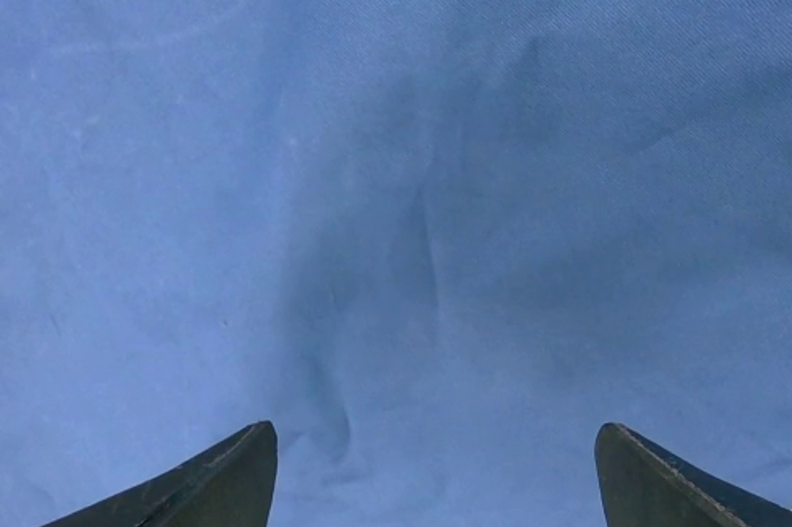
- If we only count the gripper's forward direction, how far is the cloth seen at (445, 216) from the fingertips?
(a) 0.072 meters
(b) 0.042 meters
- a
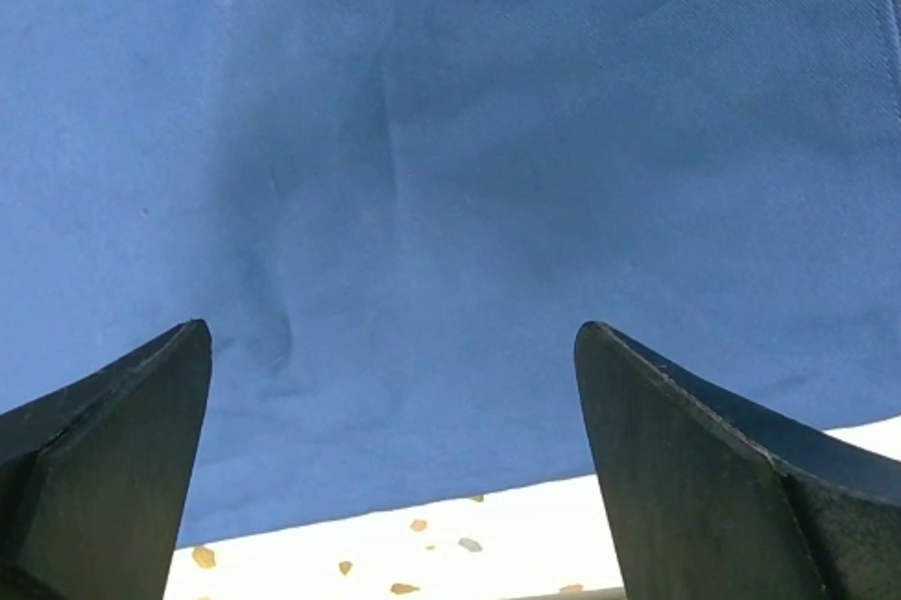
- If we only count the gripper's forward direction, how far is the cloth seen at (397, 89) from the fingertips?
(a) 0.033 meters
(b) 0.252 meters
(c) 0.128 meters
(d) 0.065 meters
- d
